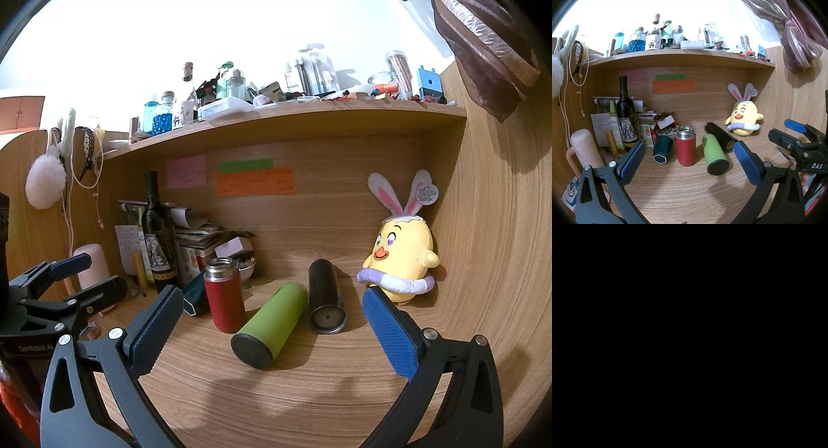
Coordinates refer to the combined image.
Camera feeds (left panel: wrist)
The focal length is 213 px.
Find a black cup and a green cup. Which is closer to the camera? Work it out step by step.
Black cup: at (325, 300), depth ≈ 32.7 cm
Green cup: at (271, 326), depth ≈ 27.8 cm
Comparison: 27.8 < 32.7
Closer: green cup
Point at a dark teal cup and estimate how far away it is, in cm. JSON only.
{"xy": [193, 297], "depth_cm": 38.0}
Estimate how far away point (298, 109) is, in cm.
26.0
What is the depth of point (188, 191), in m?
0.598
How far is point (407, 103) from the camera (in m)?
0.212
